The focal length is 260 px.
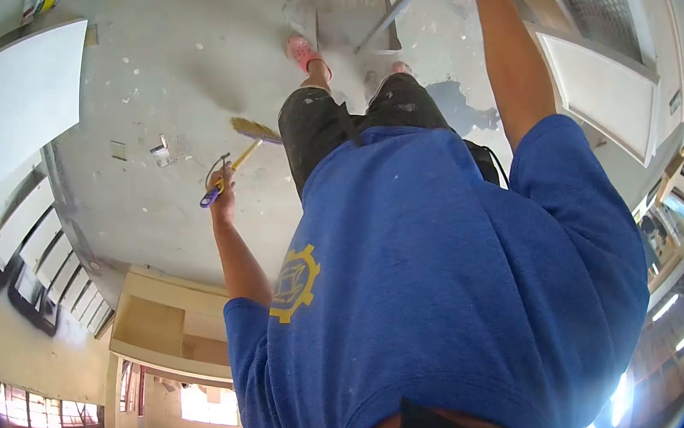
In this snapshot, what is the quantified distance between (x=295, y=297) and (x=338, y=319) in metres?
0.071

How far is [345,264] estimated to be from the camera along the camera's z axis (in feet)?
0.768

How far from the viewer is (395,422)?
0.416 ft

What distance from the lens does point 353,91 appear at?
3.823 ft

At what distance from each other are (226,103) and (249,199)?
765 mm

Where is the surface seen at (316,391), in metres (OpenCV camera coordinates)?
(-0.020, 0.142, 0.176)

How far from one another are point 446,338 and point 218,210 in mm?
489

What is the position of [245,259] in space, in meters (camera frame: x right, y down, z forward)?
(-0.188, 0.090, 0.486)

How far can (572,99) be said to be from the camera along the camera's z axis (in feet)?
3.364

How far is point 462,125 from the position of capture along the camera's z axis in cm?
141.5

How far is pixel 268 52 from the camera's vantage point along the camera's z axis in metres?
0.983

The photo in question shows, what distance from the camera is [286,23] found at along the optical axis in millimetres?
891

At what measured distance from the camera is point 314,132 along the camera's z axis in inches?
22.65

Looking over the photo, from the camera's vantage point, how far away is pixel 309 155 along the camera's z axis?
55.1 centimetres

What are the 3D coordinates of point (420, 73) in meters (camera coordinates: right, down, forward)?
(0.407, -0.712, 1.172)

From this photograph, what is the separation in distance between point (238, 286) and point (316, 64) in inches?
37.00
